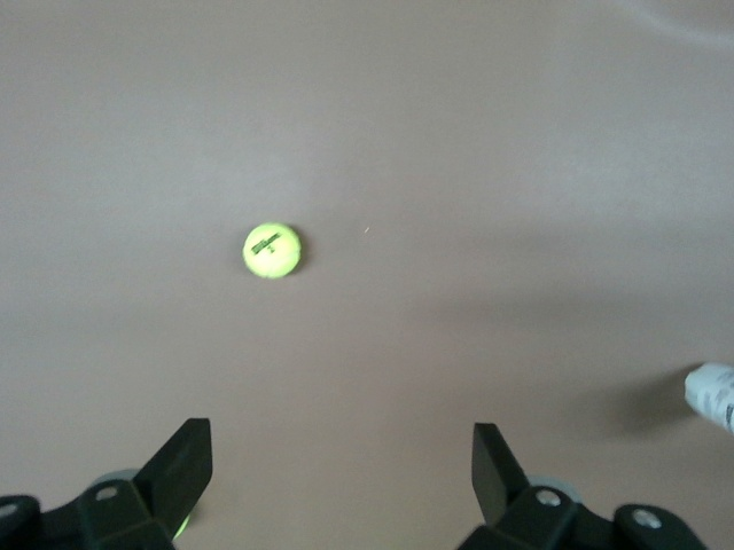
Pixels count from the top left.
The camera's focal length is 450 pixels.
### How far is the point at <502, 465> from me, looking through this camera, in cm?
Looks like 12.2 centimeters.

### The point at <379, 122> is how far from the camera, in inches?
I'd say 22.5 inches.

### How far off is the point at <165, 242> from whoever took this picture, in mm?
I'd say 601 millimeters.

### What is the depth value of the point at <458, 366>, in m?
It's 0.619 meters away.

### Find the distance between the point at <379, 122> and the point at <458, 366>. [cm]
roughly 34.6 centimeters

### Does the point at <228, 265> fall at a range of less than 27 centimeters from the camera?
No

